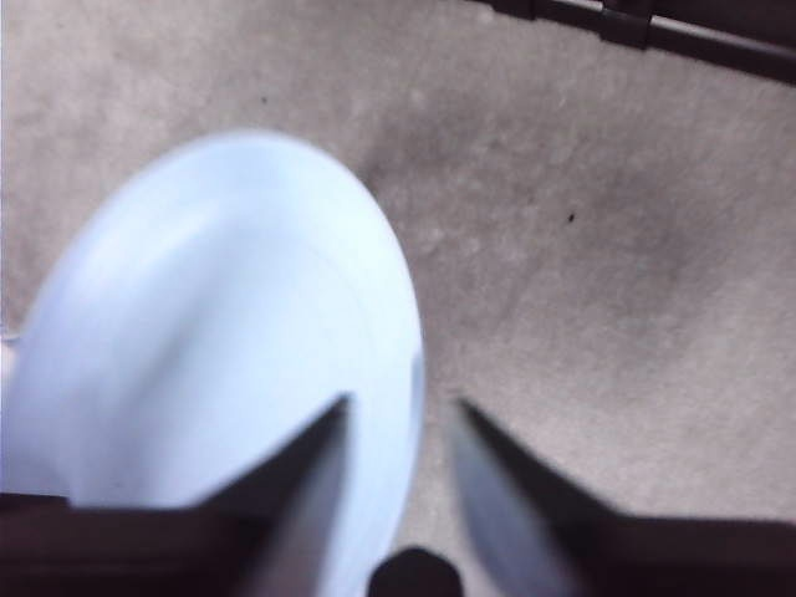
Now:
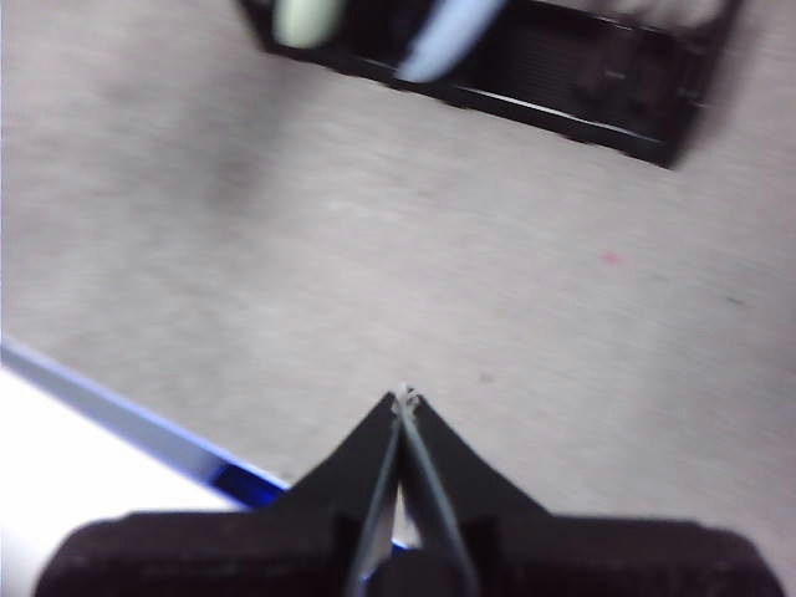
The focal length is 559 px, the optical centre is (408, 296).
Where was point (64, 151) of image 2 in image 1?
[100, 151]
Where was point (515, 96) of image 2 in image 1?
[748, 28]
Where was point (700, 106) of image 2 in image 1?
out of view
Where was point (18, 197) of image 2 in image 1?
[67, 215]
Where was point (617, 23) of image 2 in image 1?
out of view
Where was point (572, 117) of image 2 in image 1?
out of view
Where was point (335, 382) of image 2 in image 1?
[448, 499]
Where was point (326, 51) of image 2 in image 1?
out of view
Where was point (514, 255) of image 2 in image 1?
[727, 340]
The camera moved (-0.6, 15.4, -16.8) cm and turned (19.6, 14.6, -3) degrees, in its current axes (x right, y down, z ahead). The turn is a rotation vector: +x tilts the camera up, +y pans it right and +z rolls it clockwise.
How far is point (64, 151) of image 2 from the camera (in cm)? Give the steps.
Match in image 1: (100, 151)
Lens distortion: small
Corrected for the turn = (100, 151) rotated by (-19.6, -14.6, 3) degrees = (-99, 315)
Shift in y = 315 - 151 = 164 px
Pixels from centre = 315 - 296 = 19 px
Depth = (focal length × move down - pixels from centre × move ahead) / shift = (559 × 15.4 - 19 × (-16.8)) / 164 = (8608.6 - (-319.2)) / 164 = 8927.8 / 164 = 54.4 cm
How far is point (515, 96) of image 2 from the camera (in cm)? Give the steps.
Match in image 1: (748, 28)
Lens distortion: small
Corrected for the turn = (748, 28) rotated by (-19.6, -14.6, 3) degrees = (562, 264)
Shift in y = 264 - 96 = 168 px
Pixels from centre = 264 - 296 = -32 px
Depth = (focal length × move down - pixels from centre × move ahead) / shift = (559 × 15.4 - (-32) × (-16.8)) / 168 = (8608.6 - 537.6) / 168 = 8071 / 168 = 48.0 cm
